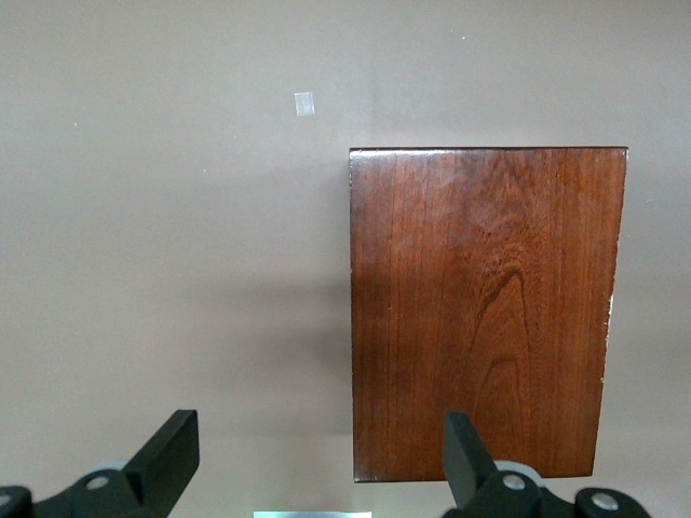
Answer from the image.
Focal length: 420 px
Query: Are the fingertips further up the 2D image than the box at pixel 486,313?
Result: no
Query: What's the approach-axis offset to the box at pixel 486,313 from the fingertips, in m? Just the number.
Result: 0.241
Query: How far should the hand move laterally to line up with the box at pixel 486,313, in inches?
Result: right 5.6
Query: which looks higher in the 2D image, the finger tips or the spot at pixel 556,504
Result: the finger tips
